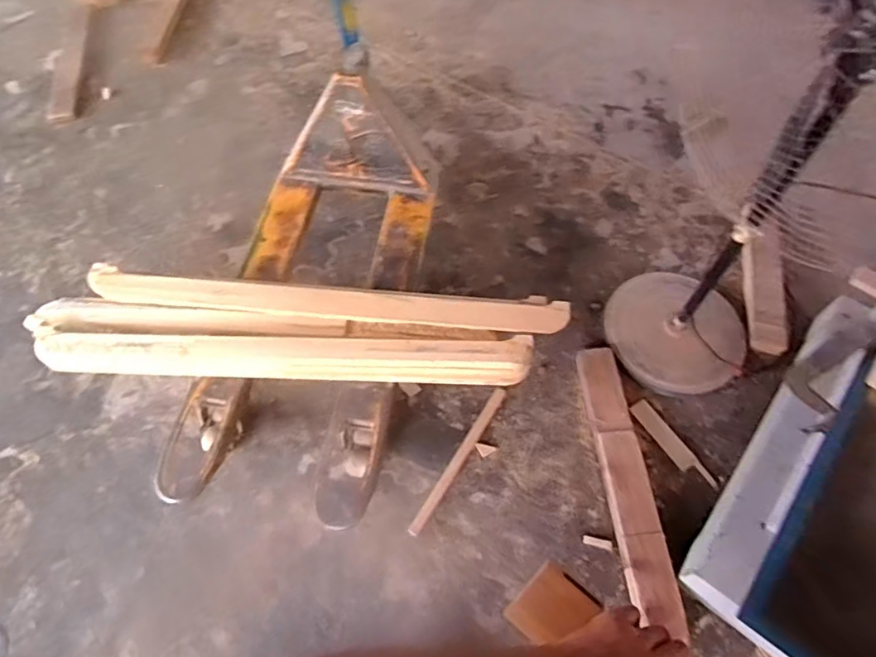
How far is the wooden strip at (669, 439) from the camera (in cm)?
160.6
